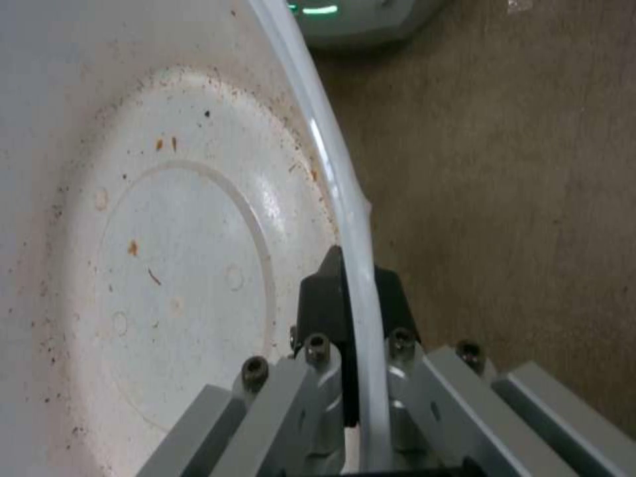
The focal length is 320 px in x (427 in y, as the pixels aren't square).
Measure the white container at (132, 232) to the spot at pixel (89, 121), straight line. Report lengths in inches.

Just about 2.1 inches.

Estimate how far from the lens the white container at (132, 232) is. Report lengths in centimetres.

I'd estimate 18.2 centimetres.

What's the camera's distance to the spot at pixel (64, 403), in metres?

Maybe 0.180 metres.

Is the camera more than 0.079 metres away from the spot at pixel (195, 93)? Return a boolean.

true

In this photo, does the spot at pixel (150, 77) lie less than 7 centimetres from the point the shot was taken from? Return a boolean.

false

